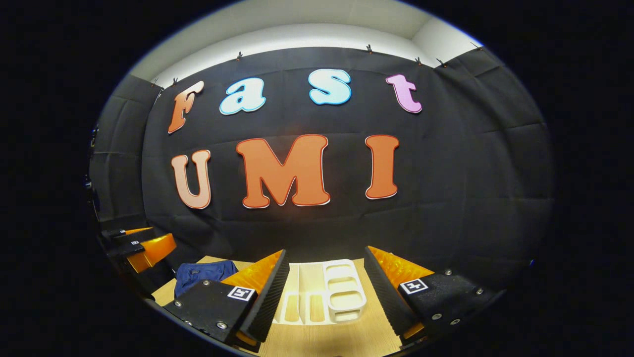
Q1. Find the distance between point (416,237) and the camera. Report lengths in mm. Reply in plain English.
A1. Estimated at 745 mm.

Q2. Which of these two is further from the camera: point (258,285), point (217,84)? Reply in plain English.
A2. Looks like point (217,84).

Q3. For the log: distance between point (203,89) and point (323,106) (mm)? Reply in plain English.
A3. Close to 633 mm.

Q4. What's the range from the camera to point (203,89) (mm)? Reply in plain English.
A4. Roughly 496 mm from the viewpoint.

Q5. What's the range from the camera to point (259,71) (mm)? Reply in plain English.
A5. 556 mm or so.

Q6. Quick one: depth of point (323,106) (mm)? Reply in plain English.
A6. I'd estimate 603 mm.

